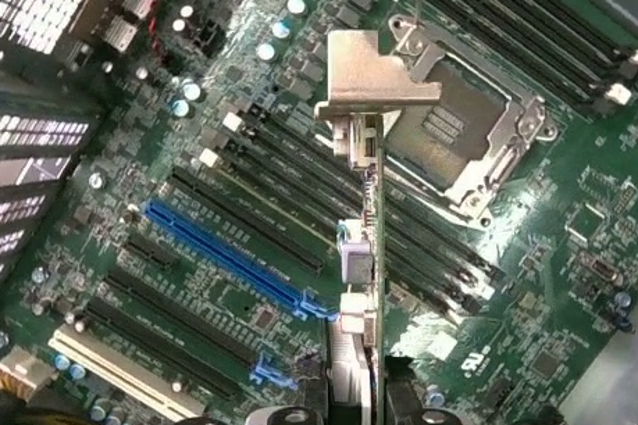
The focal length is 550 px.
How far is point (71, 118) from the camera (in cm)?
23.8
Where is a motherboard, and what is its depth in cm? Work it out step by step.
Location: (178, 289)
Endpoints: (93, 42), (593, 360)
Apparent size = sqrt((593 - 93)^2 + (360 - 42)^2) = 593 px
True size ≈ 30.3 cm
Depth = focal length * true size / apparent size = 550 * 30.3 / 593 = 28.1 cm
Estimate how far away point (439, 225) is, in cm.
28.2
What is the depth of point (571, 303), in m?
0.290
